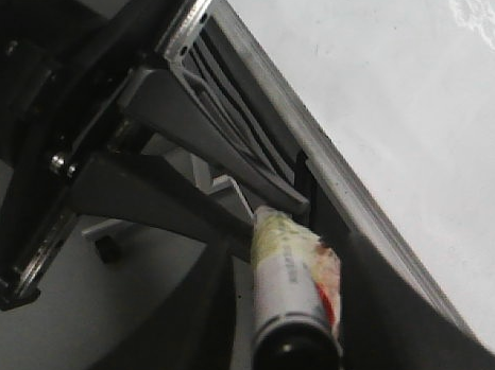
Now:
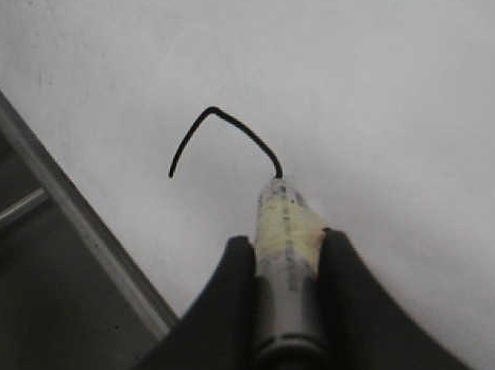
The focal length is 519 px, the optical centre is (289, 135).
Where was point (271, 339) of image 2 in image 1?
on the gripper
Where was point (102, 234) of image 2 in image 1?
[352, 184]
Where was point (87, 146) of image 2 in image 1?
[355, 106]
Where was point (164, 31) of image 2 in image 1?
[471, 6]
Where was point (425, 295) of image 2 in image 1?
out of view
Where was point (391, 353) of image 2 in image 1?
on the gripper
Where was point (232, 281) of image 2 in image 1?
on the gripper
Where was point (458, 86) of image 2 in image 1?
out of view
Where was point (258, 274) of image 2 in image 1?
on the gripper
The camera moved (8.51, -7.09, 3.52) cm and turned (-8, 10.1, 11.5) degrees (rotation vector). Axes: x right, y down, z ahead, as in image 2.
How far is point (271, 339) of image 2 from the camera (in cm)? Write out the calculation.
Match in image 1: it moves with the camera, so can't triangulate
Depth ≈ 8.0 cm
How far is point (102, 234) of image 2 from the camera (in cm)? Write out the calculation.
Match in image 1: (352, 184)
Lens distortion: small
Corrected for the turn = (352, 184) rotated by (8, -10.1, -11.5) degrees = (262, 107)
Parallax in x = 262 - 102 = 160 px
Pixels from centre = 262 - 289 = -27 px
Depth = (focal length × move right - pixels from centre × move ahead) / parallax = (519 × 8.51 - (-27) × 3.52) / 160 = (4416.69 - (-95.04)) / 160 = 4511.73 / 160 = 28.2 cm
